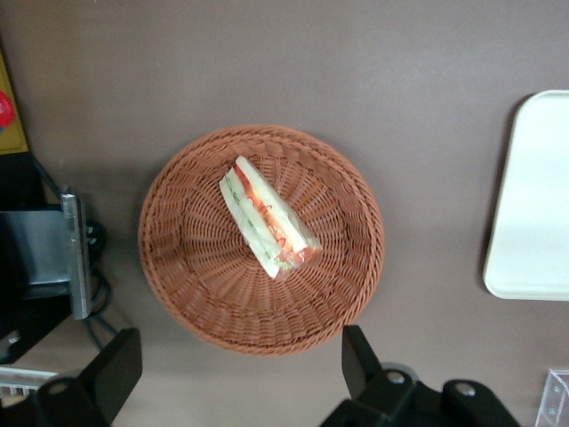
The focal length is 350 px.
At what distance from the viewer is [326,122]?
418mm

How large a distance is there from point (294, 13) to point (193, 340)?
456mm

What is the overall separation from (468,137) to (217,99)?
0.31 meters

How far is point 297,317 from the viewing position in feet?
1.54

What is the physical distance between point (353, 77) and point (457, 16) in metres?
0.13

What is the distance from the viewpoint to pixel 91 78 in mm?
413

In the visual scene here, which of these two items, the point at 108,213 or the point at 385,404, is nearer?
the point at 385,404

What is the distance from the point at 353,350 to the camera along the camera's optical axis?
0.12 meters

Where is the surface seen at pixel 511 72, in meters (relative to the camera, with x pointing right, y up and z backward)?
(0.259, 0.168, -0.396)

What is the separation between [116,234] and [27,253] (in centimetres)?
10.0

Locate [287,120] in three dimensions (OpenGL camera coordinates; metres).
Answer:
(0.001, 0.119, -0.420)

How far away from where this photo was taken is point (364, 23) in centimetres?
38.7

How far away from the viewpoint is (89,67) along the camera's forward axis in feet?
1.34

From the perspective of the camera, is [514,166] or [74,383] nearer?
[74,383]

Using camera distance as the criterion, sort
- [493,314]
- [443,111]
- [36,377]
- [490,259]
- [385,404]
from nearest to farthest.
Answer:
1. [385,404]
2. [443,111]
3. [490,259]
4. [493,314]
5. [36,377]

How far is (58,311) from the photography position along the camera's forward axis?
0.44 meters

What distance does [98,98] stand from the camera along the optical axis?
1.375 feet

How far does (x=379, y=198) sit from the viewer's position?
17.45 inches

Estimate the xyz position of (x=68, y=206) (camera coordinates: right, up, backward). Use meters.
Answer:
(-0.241, 0.013, -0.377)

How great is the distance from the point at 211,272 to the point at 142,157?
0.17 metres

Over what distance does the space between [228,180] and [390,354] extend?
34.7 centimetres

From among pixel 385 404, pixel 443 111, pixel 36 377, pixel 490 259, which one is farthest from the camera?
pixel 36 377

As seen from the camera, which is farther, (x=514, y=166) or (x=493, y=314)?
(x=493, y=314)
